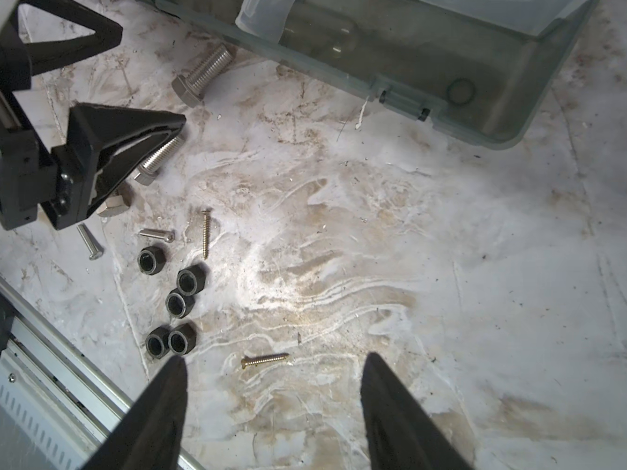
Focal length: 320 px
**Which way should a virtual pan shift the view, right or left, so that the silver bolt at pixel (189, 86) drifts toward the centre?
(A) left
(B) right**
(A)

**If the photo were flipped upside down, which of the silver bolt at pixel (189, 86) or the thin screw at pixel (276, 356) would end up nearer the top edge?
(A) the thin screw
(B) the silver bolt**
(A)

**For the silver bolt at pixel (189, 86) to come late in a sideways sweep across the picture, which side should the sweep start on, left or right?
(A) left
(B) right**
(B)

